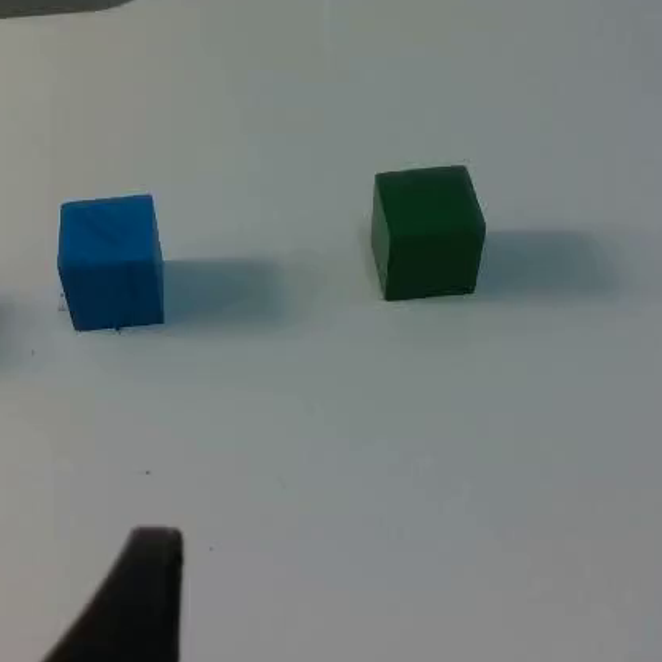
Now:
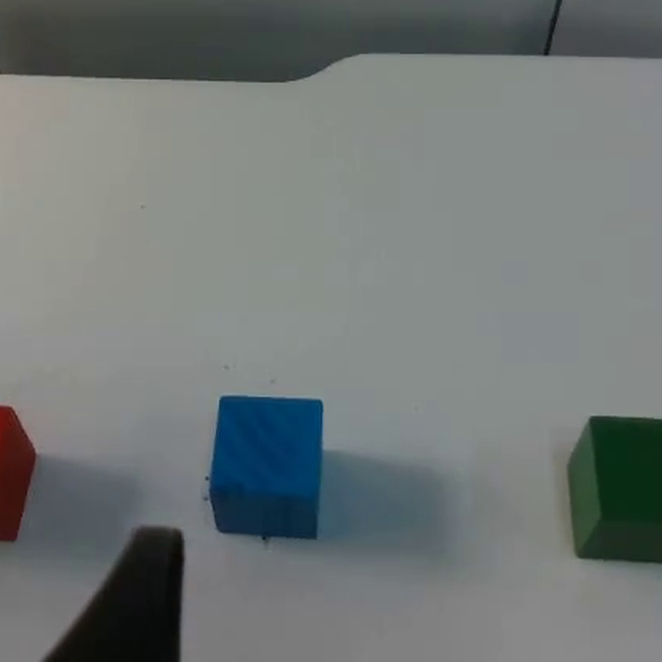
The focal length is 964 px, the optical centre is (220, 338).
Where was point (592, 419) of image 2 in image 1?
[378, 177]
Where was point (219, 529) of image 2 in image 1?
[77, 328]
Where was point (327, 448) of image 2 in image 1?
[168, 256]
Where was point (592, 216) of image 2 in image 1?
[373, 72]
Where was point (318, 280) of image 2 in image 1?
[147, 143]
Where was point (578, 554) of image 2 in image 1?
[386, 298]
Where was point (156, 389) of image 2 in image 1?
[8, 239]
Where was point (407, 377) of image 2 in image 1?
[231, 200]
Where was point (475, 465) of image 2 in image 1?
[295, 253]
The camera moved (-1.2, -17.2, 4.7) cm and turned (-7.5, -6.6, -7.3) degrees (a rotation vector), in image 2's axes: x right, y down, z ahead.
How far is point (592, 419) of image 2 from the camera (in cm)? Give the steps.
Same point in image 1: (378, 177)
Lens distortion: small
Corrected for the turn = (378, 177) rotated by (7.5, 6.6, 7.3) degrees = (530, 68)
Disparity in y = 68 - 419 = -351 px
Pixels from centre = 68 - 338 = -270 px
Depth = (focal length * move down - pixels from centre * move ahead) / disparity = (964 * (-17.2) - (-270) * 4.7) / (-351) = (-16580.8 - (-1269)) / (-351) = -15311.8 / (-351) = 43.6 cm
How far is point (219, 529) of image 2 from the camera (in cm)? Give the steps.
Same point in image 1: (77, 328)
Lens distortion: small
Corrected for the turn = (77, 328) rotated by (7.5, 6.6, 7.3) degrees = (198, 191)
Disparity in y = 191 - 529 = -338 px
Pixels from centre = 191 - 338 = -147 px
Depth = (focal length * move down - pixels from centre * move ahead) / disparity = (964 * (-17.2) - (-147) * 4.7) / (-338) = (-16580.8 - (-690.9)) / (-338) = -15889.9 / (-338) = 47.0 cm
